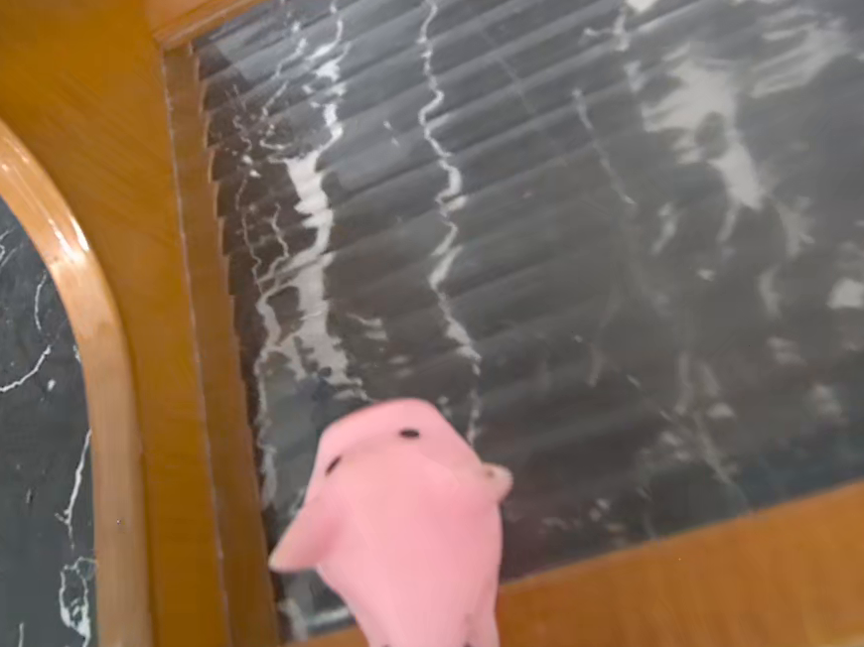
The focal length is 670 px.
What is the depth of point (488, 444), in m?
0.14
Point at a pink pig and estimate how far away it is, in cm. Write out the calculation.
Position in the image: (401, 581)
Endpoints: (274, 551), (498, 639)
Span in the image = sqrt((498 - 274)^2 + (639 - 551)^2) = 241 px
Physical span: about 3.2 cm
Depth = focal length * physical span / span in the image = 670 * 3.2 / 241 = 8.9 cm
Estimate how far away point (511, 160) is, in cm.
15.5
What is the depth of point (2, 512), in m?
0.18
